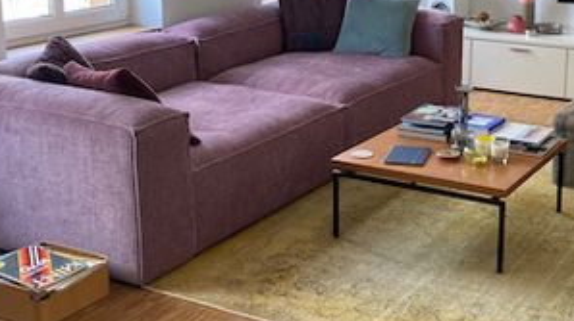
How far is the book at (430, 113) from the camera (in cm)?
457.2
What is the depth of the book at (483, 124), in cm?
435.5
